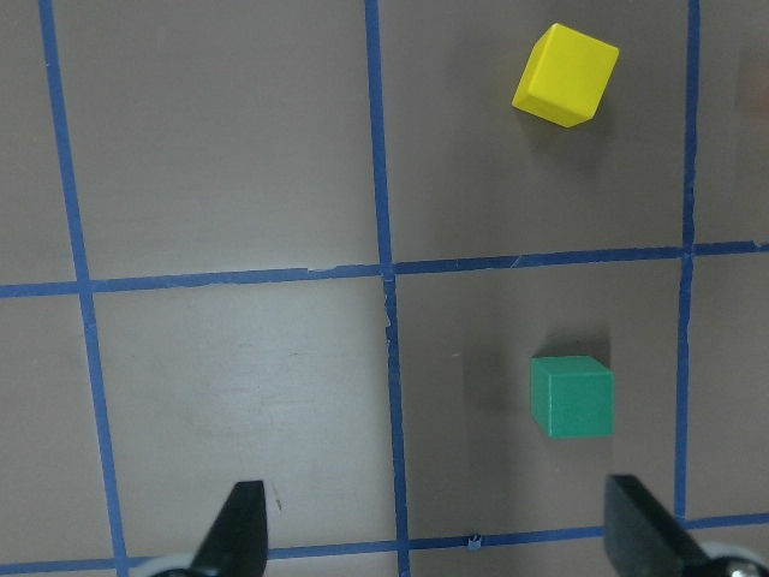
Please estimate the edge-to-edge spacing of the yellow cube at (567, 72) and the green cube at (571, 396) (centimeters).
17.6
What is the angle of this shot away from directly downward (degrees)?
8
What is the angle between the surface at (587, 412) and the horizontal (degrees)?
1
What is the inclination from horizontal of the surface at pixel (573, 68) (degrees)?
0
